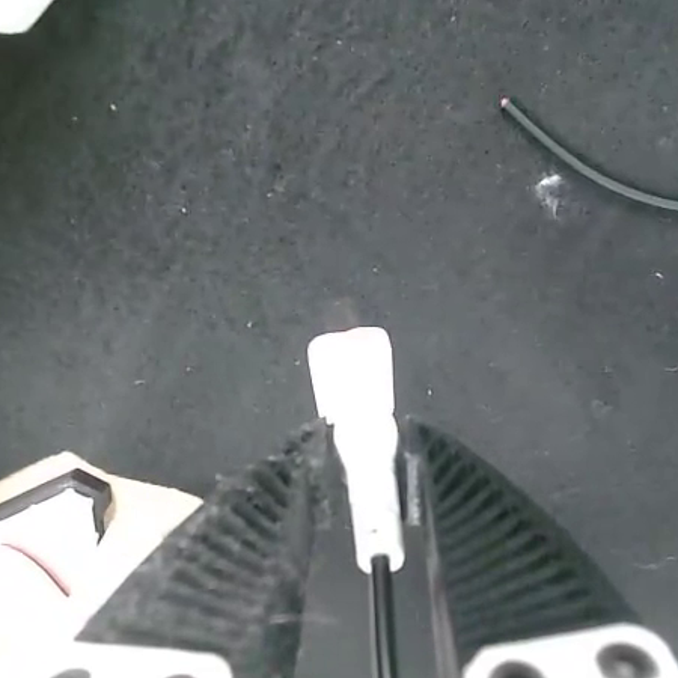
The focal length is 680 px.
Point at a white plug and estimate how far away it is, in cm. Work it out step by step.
Location: (353, 374)
Opposite edges: (347, 332), (373, 555)
Span in the image = sqrt((373 - 347)^2 + (555 - 332)^2) = 225 px
Physical span ≈ 4.2 cm
Distance = focal length * physical span / span in the image = 680 * 4.2 / 225 = 12.7 cm
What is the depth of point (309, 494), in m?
0.12
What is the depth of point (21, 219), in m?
0.21
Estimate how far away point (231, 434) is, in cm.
23.9
